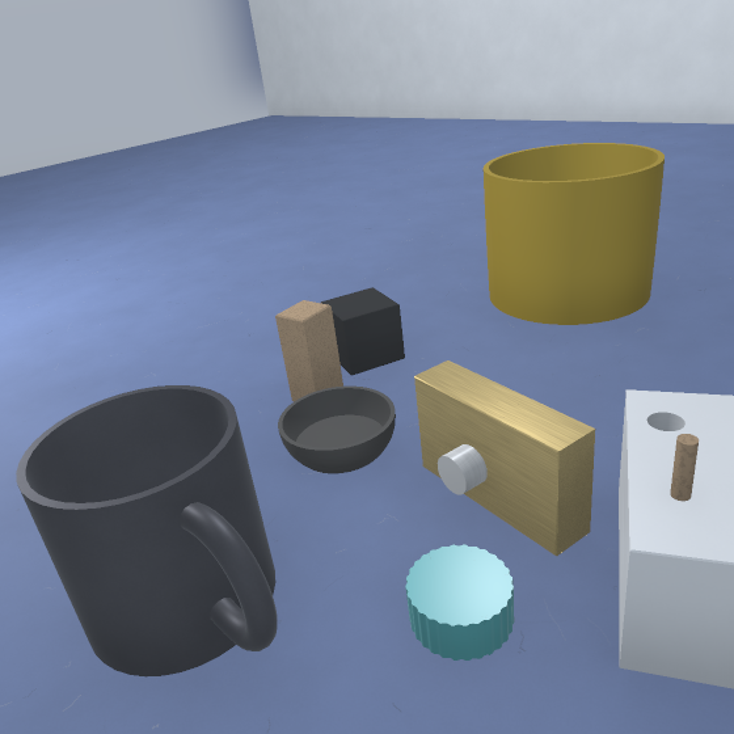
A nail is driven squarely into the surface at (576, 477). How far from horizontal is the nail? 0°
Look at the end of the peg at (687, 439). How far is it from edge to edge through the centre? 0.6 centimeters
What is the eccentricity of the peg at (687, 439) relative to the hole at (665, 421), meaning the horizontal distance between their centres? 4.4 centimeters
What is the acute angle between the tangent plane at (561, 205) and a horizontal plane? 90°
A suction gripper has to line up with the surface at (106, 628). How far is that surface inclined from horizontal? 90°
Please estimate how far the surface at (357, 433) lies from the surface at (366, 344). 8.1 centimeters
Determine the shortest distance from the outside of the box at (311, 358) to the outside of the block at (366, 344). 1.8 centimeters
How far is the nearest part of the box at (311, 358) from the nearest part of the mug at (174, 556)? 10.6 centimeters
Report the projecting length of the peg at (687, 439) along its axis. 2.2 centimeters
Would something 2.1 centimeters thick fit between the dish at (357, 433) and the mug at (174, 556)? yes
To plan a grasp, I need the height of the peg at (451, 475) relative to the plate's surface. 1.2 centimeters
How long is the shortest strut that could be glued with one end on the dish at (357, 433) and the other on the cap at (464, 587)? 7.8 centimeters
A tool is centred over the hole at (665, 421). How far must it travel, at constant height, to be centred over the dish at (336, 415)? 15.7 centimeters
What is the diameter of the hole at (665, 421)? 1.3 centimeters
